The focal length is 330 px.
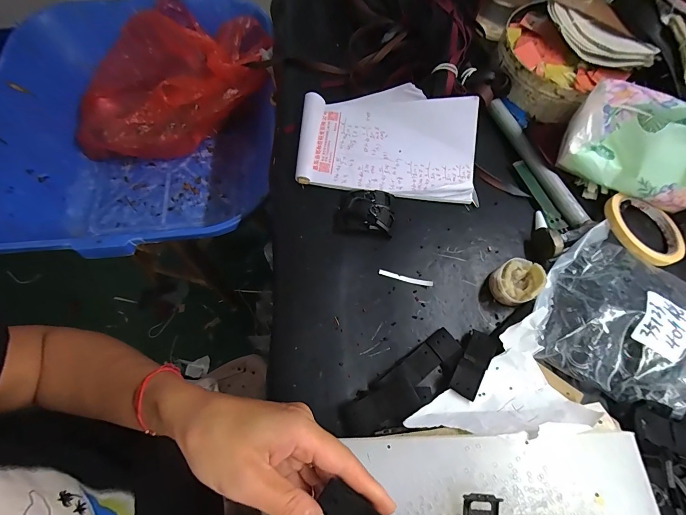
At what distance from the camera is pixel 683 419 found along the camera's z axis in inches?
11.50

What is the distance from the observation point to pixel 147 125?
2.319 feet

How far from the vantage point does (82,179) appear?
0.73 m

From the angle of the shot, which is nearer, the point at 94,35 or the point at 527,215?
the point at 527,215

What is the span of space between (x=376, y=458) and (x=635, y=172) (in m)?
0.40

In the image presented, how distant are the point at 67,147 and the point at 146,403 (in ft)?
2.48

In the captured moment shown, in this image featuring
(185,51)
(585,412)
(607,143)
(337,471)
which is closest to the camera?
(337,471)

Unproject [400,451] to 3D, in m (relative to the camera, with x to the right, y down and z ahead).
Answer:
(0.045, 0.152, 0.257)

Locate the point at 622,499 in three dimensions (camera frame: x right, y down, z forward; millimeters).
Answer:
(210, 182, 246)

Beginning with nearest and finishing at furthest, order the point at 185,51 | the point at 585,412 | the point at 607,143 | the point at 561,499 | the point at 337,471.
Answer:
1. the point at 337,471
2. the point at 561,499
3. the point at 585,412
4. the point at 607,143
5. the point at 185,51

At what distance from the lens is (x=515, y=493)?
0.25m

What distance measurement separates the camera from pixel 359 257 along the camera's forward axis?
36.6 cm

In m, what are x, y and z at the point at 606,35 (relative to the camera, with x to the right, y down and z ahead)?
(0.333, -0.280, 0.412)

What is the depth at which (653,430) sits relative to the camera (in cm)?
27.8

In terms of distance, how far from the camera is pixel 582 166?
382 mm

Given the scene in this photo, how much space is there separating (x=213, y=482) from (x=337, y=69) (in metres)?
0.51

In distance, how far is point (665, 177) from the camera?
1.170 ft

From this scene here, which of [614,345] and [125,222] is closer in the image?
[614,345]

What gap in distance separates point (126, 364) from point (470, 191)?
15.29 inches

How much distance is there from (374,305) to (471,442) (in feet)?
0.49

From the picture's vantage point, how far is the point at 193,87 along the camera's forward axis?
0.69m

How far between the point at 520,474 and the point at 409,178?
31.2 cm

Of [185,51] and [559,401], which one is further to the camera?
[185,51]
